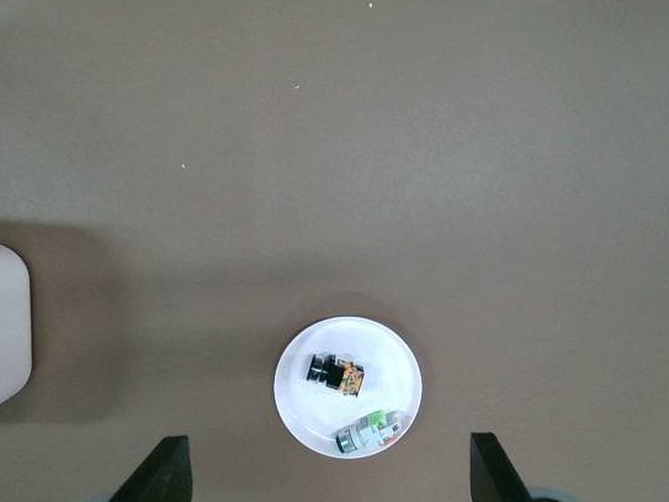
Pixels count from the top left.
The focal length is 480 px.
How far apart, point to point, are the spot at pixel column 401, row 424 and the spot at pixel column 641, row 450 in inches? 12.8
How far from the camera would you say the white plate is in inches? 23.9
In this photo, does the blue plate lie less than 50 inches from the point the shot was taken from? not in view
